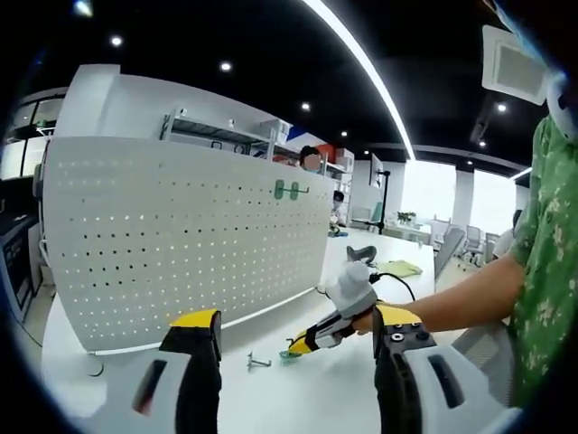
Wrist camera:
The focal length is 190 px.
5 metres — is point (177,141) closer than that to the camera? yes
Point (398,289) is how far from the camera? About 0.64 metres from the camera.
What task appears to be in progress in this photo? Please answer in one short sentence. A person appears to be using a hand-held gripper to handle small hooks beside a pegboard.
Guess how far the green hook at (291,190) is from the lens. Estimated at 0.45 metres.
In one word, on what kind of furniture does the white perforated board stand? Table
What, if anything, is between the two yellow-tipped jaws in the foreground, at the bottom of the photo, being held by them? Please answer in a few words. Nothing is being held.
